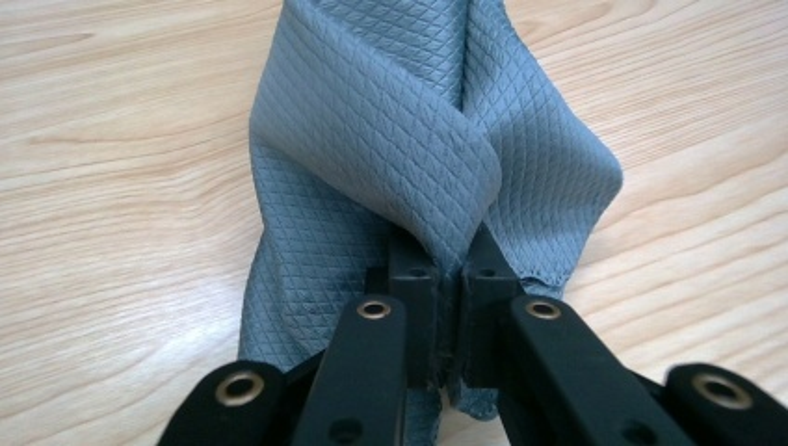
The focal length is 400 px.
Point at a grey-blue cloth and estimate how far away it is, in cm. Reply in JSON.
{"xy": [417, 132], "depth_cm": 7.9}
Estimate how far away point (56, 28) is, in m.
0.181
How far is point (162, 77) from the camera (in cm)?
17.1
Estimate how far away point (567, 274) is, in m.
0.119
